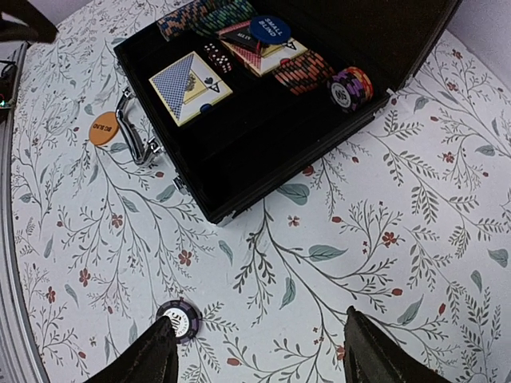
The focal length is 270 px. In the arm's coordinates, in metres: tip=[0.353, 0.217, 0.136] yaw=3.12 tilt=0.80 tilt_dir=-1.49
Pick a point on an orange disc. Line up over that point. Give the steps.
Orange disc: pixel (104, 131)
Going straight down, the gripper lands at: (276, 305)
Gap right in the image: about -0.203 m
Gap up in the image: about 0.191 m
Image right, in the arm's axes = (cos(yaw), sin(yaw)) = (cos(3.12), sin(3.12)) = (-1.000, 0.022)
Image up, in the arm's axes = (-sin(yaw), cos(yaw)) = (-0.022, -1.000)
Move = gap right * image right + gap up * image up = -0.203 * (-1.000, 0.022) + 0.191 * (-0.022, -1.000) = (0.199, -0.195) m
Goal = tip + move = (0.353, 0.217) + (0.199, -0.195) = (0.552, 0.022) m
Length of the move = sqrt(0.199^2 + (-0.195)^2) = 0.279 m
Lined up to begin with (within 0.02 m)? 0.279 >= 0.02, so no
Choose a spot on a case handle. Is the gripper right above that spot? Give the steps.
Case handle: pixel (142, 155)
Going straight down, the gripper lands at: (276, 305)
Gap right in the image: about -0.138 m
Gap up in the image: about 0.150 m
Image right, in the arm's axes = (cos(yaw), sin(yaw)) = (cos(3.12), sin(3.12)) = (-1.000, 0.022)
Image up, in the arm's axes = (-sin(yaw), cos(yaw)) = (-0.022, -1.000)
Move = gap right * image right + gap up * image up = -0.138 * (-1.000, 0.022) + 0.150 * (-0.022, -1.000) = (0.135, -0.153) m
Goal = tip + move = (0.353, 0.217) + (0.135, -0.153) = (0.488, 0.064) m
Length of the move = sqrt(0.135^2 + (-0.153)^2) = 0.204 m
Lined up (within 0.02 m)? 0.204 >= 0.02, so no
